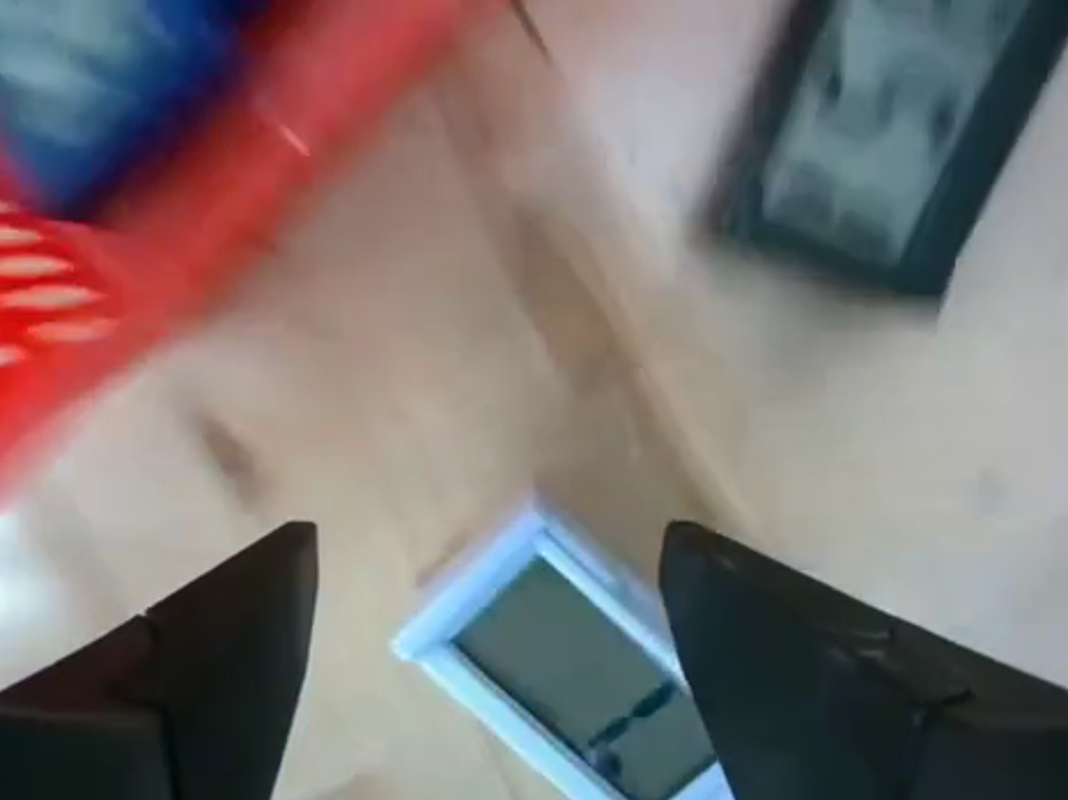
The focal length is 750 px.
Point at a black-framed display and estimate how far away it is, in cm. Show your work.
Pixel: (906, 79)
Edge pixels: (773, 61), (1005, 161)
Span in the image = √((1005 − 773)² + (161 − 61)²) = 253 px
True span ≈ 3.4 cm
Distance from the camera = focal length × true span / span in the image = 750 × 3.4 / 253 = 10.1 cm
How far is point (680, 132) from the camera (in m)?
0.115
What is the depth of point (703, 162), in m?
0.115
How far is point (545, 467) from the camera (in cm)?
12.8
